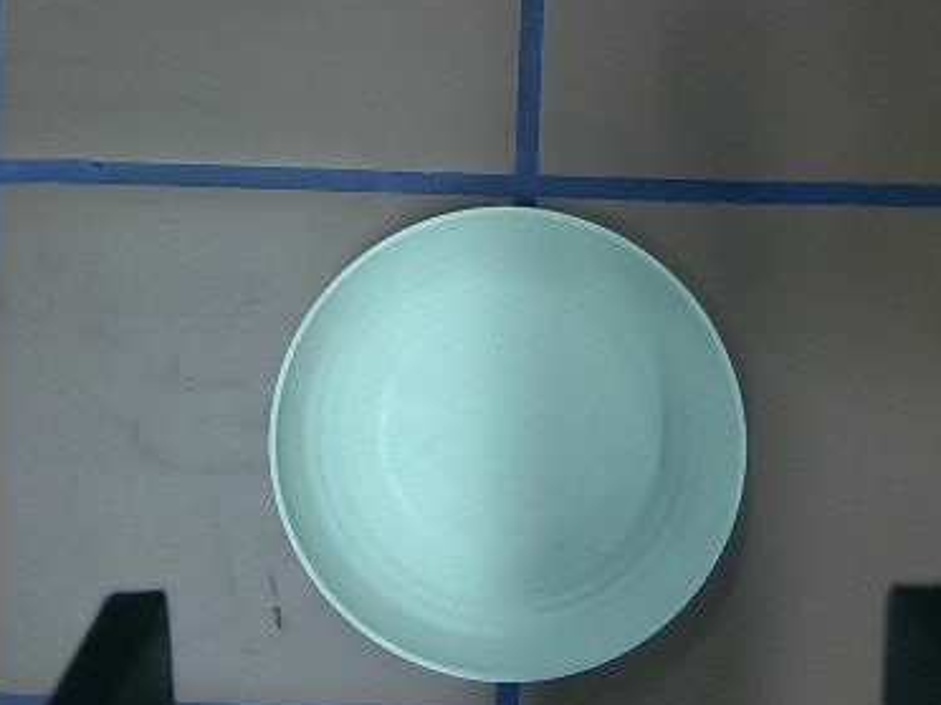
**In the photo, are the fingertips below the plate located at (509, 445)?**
Yes.

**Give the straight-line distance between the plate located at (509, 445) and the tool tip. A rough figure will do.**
Measured from the fingertips, the plate is 36 cm away.

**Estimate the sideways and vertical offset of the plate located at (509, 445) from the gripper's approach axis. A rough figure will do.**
The alignment correction needed for the plate located at (509, 445) in the tool frame is 2 cm right and 9 cm down.

